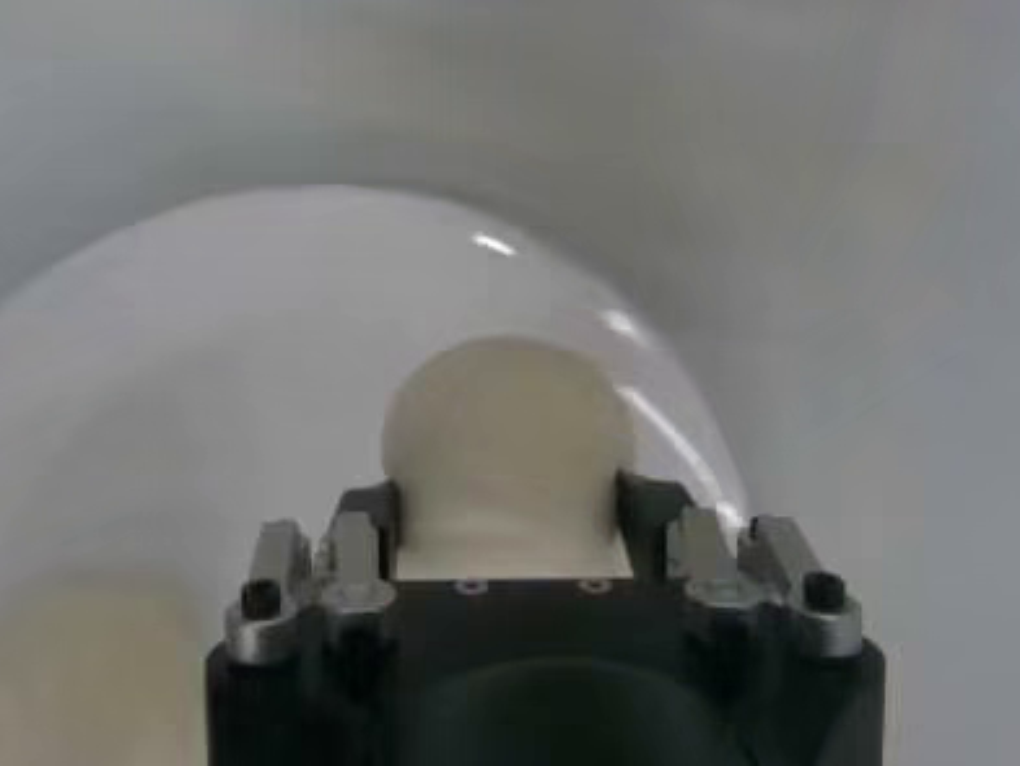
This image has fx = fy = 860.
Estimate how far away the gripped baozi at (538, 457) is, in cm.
23.5
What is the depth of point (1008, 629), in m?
0.388
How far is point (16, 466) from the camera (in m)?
0.269
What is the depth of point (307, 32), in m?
0.305
